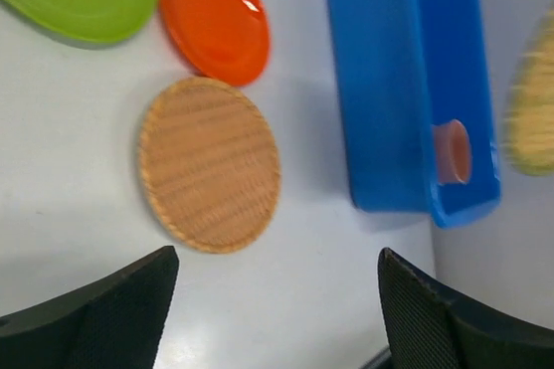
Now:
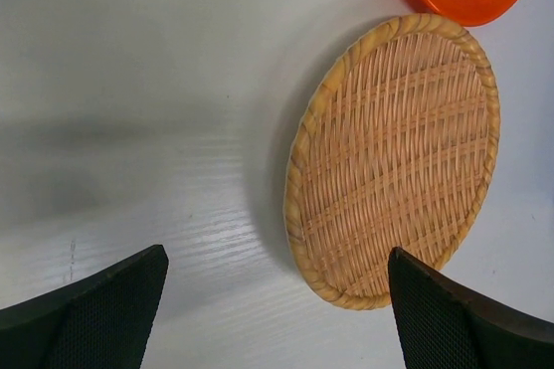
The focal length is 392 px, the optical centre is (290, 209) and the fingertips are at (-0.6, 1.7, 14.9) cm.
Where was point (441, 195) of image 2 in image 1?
[250, 183]
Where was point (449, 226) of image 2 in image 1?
[262, 203]
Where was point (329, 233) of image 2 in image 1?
[175, 199]
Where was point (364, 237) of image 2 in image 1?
[202, 207]
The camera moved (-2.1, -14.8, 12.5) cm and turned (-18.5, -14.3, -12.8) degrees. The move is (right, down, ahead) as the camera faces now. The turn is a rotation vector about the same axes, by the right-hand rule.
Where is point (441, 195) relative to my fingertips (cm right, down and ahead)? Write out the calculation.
Same point in image 1: (250, 183)
Lens distortion: small
Corrected for the turn = (250, 183) rotated by (18.5, 14.3, 12.8) degrees = (372, 50)
Parallax in y = 50 - 195 = -145 px
Pixels from centre = 50 - 209 = -159 px
Depth = (focal length * move down - pixels from centre * move ahead) / parallax = (392 * (-14.8) - (-159) * 12.5) / (-145) = (-5801.6 - (-1987.5)) / (-145) = -3814.1 / (-145) = 26.3 cm
Right of the camera = (x - centre x) * depth / focal length = (441 - 290) * 26.3 / 392 = 10.1 cm
Down from the camera = (y - centre y) * depth / focal length = (195 - 209) * 26.3 / 392 = -0.9 cm
Offset = (right, down, depth) - fingertips = (10.1, -0.9, 26.3) - (-0.6, 1.7, 14.9) = (10.7, -2.6, 11.4) cm
Is that point where the fingertips would close? no
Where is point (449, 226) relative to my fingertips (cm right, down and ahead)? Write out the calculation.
Same point in image 1: (262, 203)
Lens distortion: small
Corrected for the turn = (262, 203) rotated by (18.5, 14.3, 12.8) degrees = (379, 75)
Parallax in y = 75 - 226 = -151 px
Pixels from centre = 75 - 209 = -134 px
Depth = (focal length * move down - pixels from centre * move ahead) / parallax = (392 * (-14.8) - (-134) * 12.5) / (-151) = (-5801.6 - (-1675)) / (-151) = -4126.6 / (-151) = 27.3 cm
Right of the camera = (x - centre x) * depth / focal length = (449 - 290) * 27.3 / 392 = 11.1 cm
Down from the camera = (y - centre y) * depth / focal length = (226 - 209) * 27.3 / 392 = 1.2 cm
Offset = (right, down, depth) - fingertips = (11.1, 1.2, 27.3) - (-0.6, 1.7, 14.9) = (11.7, -0.5, 12.4) cm
Is that point where the fingertips would close? no
